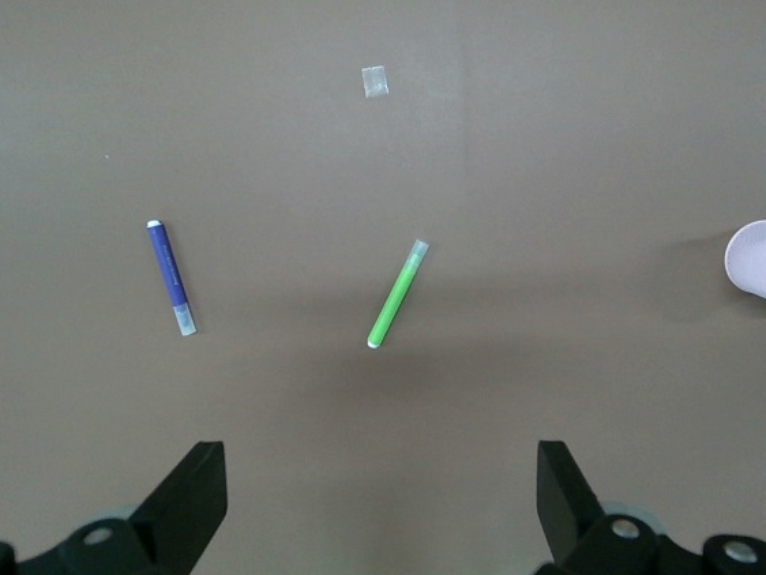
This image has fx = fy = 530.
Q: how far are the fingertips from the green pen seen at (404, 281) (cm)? 41.8 centimetres.
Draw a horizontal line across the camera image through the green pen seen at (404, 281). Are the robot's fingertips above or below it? Below.
